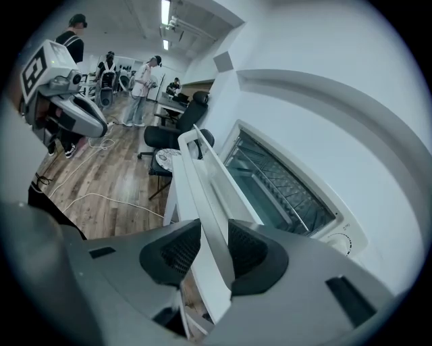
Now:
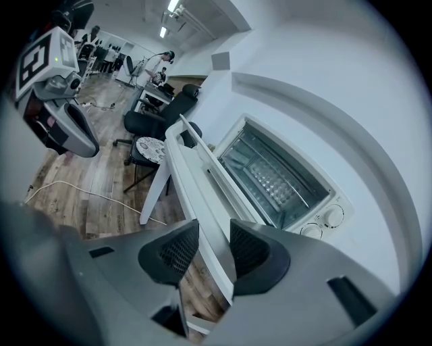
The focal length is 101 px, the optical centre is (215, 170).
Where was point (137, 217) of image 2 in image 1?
[161, 221]
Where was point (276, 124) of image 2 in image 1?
[290, 118]
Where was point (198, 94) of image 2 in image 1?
[208, 100]
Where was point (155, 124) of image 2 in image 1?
[171, 136]
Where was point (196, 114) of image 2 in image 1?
[208, 120]
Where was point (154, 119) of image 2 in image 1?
[169, 132]
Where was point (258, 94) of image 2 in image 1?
[266, 89]
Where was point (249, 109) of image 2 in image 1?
[259, 107]
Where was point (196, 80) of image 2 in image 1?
[205, 85]
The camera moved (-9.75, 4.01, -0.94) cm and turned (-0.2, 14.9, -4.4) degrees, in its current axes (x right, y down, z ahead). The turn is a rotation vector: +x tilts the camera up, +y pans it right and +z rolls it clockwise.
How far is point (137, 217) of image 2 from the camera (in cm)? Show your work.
In image 1: (161, 221)
Lens distortion: too large to triangulate
Depth ≈ 70.0 cm
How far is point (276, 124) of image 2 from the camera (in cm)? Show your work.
In image 1: (290, 118)
Lens distortion: too large to triangulate
Depth ≈ 66.7 cm
